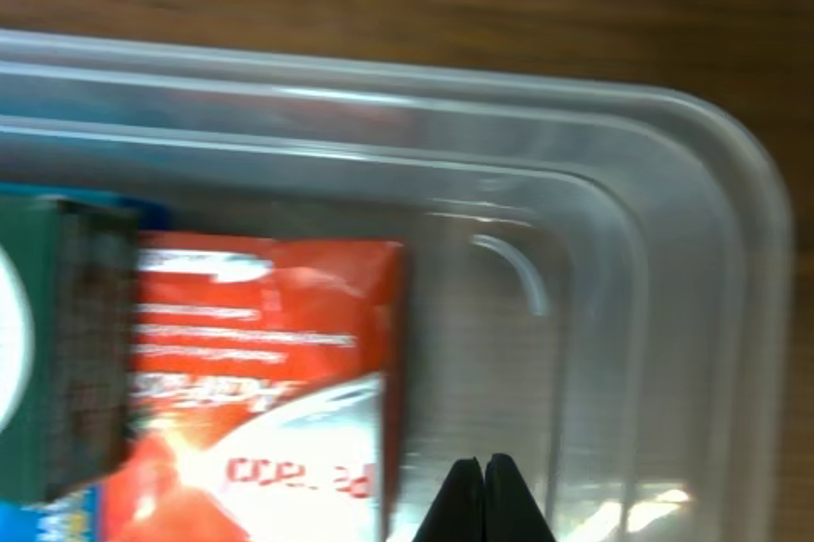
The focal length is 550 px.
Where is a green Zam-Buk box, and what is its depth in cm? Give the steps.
Location: (41, 249)
Edges: (42, 198), (42, 500)
Size in the image = 500 - 198 = 302 px
True size ≈ 6.1 cm
Depth = focal length * true size / size in the image = 550 * 6.1 / 302 = 11.1 cm
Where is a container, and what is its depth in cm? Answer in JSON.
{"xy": [578, 198], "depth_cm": 17.0}
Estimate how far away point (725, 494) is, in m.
0.174
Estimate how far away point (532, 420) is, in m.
0.174
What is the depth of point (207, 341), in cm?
13.2
